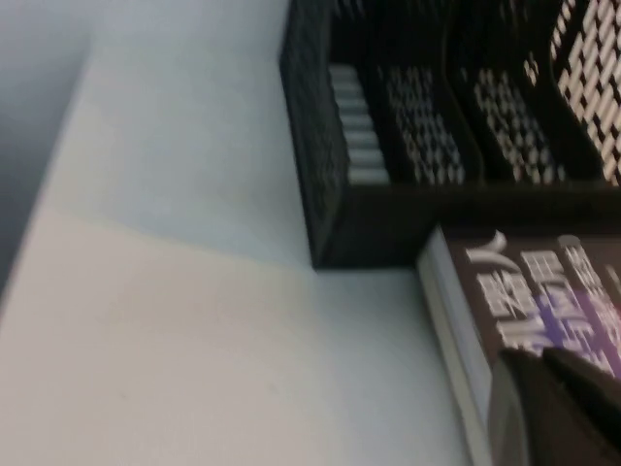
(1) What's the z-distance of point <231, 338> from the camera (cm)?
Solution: 35.4
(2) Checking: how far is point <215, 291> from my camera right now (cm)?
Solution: 37.2
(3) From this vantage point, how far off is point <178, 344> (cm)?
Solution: 34.5
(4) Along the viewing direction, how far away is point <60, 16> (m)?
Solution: 0.542
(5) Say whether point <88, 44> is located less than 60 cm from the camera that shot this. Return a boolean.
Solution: True
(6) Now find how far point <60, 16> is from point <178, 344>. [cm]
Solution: 36.4
